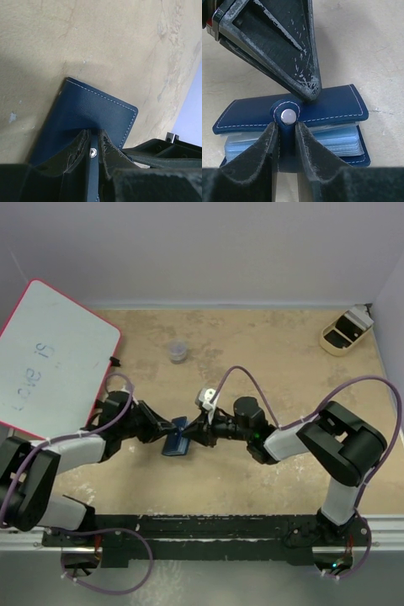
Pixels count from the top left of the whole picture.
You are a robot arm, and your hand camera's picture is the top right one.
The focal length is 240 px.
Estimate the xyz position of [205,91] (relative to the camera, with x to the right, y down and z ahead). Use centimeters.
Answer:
(-10.3, -1.0, 24.0)

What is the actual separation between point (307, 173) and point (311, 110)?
9.9 cm

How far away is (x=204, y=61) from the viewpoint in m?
0.258

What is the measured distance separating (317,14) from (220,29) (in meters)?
0.158

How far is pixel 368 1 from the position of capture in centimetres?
26.4

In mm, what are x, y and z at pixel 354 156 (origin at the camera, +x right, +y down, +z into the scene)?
(36, 39, 168)

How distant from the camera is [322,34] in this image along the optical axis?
25.2 centimetres

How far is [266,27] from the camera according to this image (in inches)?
5.77

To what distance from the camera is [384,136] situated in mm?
198

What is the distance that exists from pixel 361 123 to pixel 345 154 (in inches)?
1.96

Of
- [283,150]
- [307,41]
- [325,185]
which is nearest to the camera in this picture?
[325,185]

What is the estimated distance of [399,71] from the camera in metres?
0.222

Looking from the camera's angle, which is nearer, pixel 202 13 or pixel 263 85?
pixel 202 13

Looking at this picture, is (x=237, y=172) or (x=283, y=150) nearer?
(x=237, y=172)

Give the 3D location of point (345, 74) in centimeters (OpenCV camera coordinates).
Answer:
(4.0, -2.5, 22.8)

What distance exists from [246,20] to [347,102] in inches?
3.53

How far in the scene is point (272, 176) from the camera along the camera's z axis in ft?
0.304

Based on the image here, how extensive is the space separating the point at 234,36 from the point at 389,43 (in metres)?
0.166

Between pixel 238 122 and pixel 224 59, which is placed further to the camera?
pixel 224 59

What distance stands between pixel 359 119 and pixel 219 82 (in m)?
0.154

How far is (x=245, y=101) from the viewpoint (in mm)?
196

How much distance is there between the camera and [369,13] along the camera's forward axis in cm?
25.6

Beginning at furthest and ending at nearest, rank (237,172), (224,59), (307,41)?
1. (224,59)
2. (307,41)
3. (237,172)
